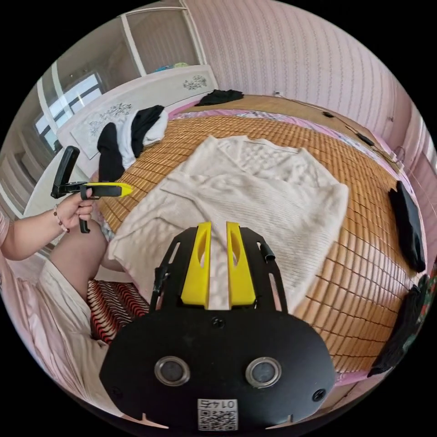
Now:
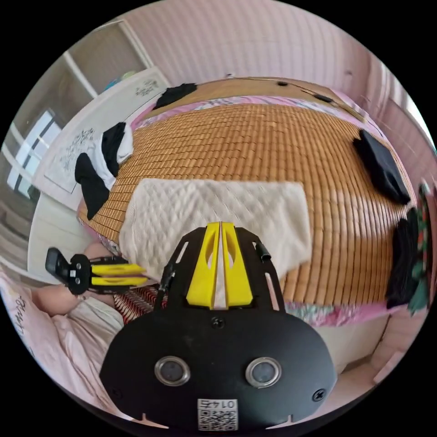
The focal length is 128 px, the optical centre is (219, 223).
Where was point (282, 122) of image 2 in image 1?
[325, 152]
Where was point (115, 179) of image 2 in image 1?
[135, 160]
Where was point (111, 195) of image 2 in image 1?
[124, 175]
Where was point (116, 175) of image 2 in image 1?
[137, 157]
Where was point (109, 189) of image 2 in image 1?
[126, 168]
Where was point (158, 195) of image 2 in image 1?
[172, 190]
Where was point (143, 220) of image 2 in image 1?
[146, 212]
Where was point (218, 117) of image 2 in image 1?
[259, 129]
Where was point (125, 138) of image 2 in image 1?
[158, 123]
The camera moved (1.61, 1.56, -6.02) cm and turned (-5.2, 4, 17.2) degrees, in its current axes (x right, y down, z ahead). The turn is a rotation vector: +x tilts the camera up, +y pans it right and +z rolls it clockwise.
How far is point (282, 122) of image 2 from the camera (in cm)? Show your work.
Same point in image 1: (325, 152)
Lens distortion: too large to triangulate
Estimated depth ~ 38.3 cm
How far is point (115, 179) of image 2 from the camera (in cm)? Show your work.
Same point in image 1: (135, 160)
Lens distortion: too large to triangulate
Estimated depth ~ 50.3 cm
